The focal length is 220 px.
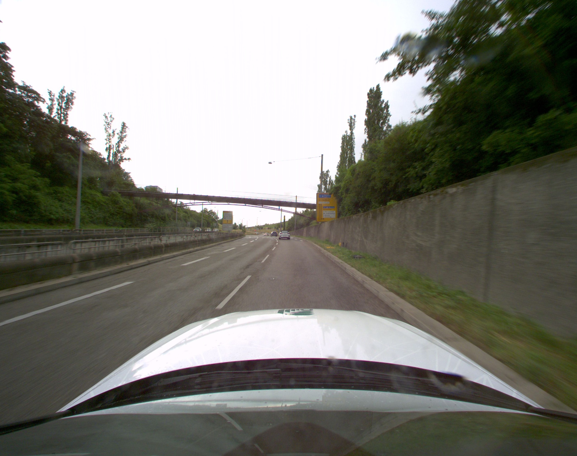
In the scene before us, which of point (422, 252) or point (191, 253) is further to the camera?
point (191, 253)

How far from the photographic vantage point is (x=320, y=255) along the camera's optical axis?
12536mm

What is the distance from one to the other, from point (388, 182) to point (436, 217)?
21.1 feet

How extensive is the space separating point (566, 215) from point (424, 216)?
311 centimetres

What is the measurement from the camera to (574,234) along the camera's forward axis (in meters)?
2.70

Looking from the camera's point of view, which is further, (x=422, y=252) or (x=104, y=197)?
(x=104, y=197)

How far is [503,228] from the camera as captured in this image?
11.8 feet

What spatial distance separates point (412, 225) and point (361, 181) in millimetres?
7357

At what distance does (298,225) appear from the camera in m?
59.8

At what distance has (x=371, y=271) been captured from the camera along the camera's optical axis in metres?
6.64

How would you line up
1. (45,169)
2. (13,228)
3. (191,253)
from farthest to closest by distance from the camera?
(45,169) > (13,228) > (191,253)

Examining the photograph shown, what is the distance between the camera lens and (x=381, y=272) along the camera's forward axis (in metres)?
6.25

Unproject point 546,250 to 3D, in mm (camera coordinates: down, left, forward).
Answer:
(321, -3483, 2966)

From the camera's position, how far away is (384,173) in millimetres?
10541

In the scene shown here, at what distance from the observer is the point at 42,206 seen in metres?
23.0

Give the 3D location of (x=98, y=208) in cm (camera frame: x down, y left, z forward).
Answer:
(-278, 2931, 3267)

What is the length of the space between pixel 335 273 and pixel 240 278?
321cm

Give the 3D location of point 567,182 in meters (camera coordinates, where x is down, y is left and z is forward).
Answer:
(-0.57, -3.59, 2.82)

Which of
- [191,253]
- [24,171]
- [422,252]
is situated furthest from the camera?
[24,171]

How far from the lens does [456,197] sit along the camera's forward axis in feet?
15.8

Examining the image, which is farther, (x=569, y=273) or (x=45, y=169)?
(x=45, y=169)

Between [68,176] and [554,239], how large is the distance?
157 ft

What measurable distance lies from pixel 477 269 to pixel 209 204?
148 ft
